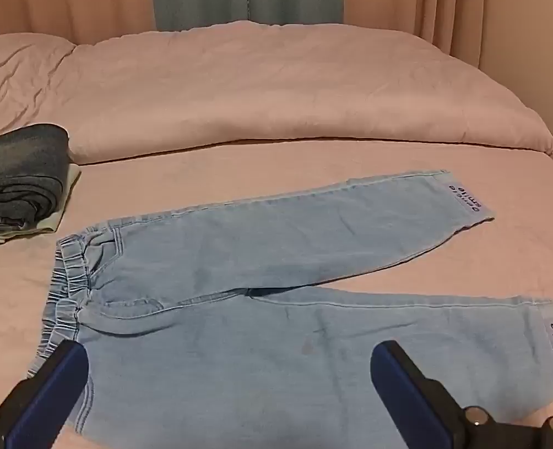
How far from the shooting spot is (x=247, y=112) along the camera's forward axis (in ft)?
1.98

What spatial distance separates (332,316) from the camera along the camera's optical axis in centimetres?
35.3

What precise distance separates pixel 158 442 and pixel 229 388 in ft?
0.28

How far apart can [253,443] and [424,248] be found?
0.33 m

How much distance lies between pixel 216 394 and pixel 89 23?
54.97 inches

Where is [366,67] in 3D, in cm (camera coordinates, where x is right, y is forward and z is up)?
(24.4, 80.2, 41.2)

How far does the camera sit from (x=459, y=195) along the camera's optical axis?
20.84 inches

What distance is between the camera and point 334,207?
49.5 cm

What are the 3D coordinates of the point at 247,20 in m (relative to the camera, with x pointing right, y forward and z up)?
(-0.082, 1.066, 0.743)

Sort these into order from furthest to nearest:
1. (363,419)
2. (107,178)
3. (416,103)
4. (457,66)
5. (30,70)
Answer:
(457,66) > (30,70) > (416,103) > (107,178) > (363,419)

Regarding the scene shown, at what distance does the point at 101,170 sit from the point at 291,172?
35.8 centimetres

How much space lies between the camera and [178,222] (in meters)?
0.46

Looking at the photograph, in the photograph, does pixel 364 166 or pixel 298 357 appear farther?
pixel 364 166

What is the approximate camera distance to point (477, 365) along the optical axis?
12.04 inches

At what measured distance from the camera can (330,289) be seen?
0.38m

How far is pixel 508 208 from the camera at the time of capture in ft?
1.67

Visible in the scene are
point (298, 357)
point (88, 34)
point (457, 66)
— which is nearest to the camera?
point (298, 357)

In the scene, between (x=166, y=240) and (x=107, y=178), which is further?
(x=107, y=178)

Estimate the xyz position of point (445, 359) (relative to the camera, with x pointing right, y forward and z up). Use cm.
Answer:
(18.8, 31.4, -14.1)

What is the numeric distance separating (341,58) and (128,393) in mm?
922

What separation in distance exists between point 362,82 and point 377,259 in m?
0.46

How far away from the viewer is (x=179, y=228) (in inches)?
17.63

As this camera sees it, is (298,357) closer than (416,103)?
Yes
